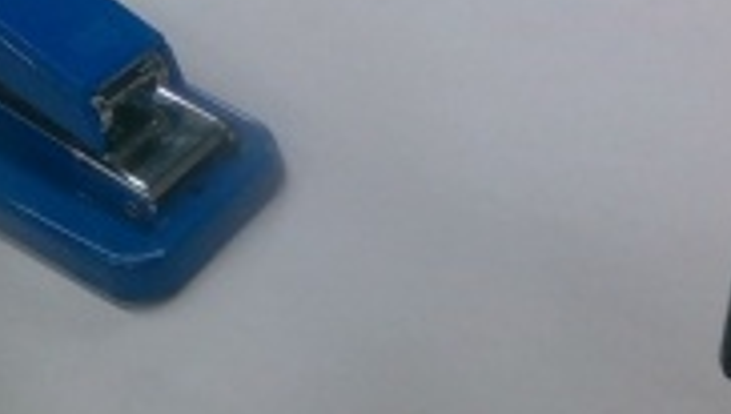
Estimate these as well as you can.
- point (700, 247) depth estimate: 18.0 centimetres
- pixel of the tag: not in the image
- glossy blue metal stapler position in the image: (10, 50)
